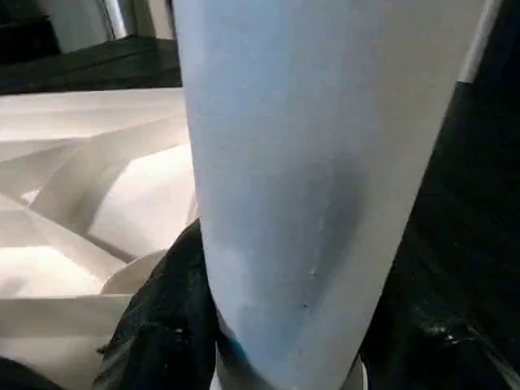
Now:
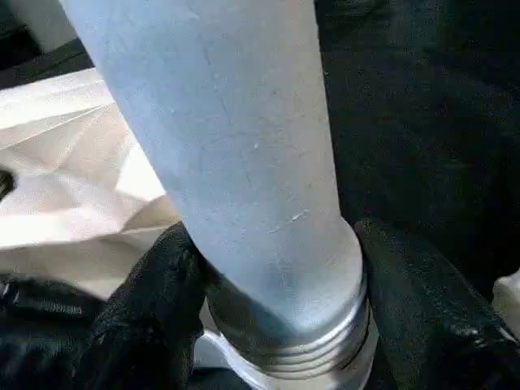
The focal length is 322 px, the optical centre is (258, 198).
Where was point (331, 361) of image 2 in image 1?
out of view
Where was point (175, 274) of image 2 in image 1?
on the gripper
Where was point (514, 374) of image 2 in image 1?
on the gripper
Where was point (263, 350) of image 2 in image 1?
out of view
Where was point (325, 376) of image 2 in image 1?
out of view
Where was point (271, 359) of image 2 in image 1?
out of view
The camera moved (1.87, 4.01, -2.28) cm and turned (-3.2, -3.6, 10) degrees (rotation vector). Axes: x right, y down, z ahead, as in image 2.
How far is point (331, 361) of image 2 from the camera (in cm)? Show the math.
In image 1: out of view, so can't triangulate
Depth ≈ 9.1 cm
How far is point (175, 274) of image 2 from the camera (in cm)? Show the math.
In image 1: it moves with the camera, so can't triangulate
Depth ≈ 7.5 cm
